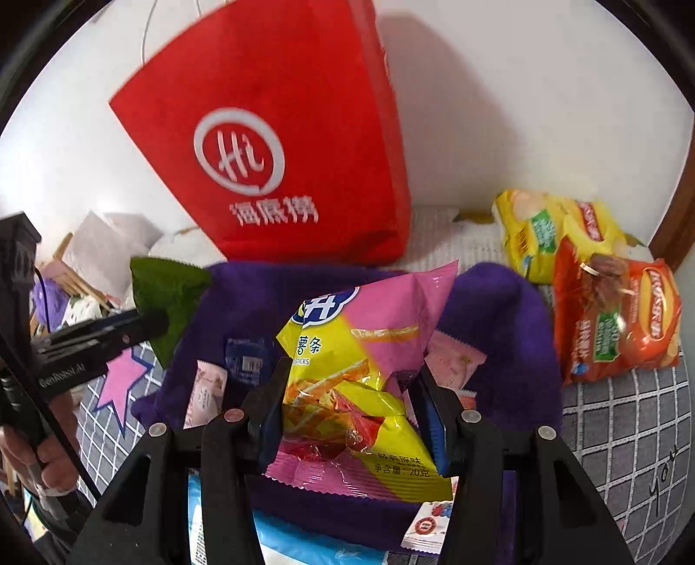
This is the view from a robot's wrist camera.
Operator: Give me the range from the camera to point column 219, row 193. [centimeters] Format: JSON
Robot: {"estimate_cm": 21.4}
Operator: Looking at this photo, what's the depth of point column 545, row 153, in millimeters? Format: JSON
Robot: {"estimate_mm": 216}
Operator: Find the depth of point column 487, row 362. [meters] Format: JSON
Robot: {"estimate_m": 0.185}
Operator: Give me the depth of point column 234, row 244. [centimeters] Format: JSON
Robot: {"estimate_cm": 28.5}
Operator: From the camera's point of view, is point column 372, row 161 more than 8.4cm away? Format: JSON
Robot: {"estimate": true}
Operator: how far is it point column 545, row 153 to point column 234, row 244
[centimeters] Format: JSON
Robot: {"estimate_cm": 38.1}
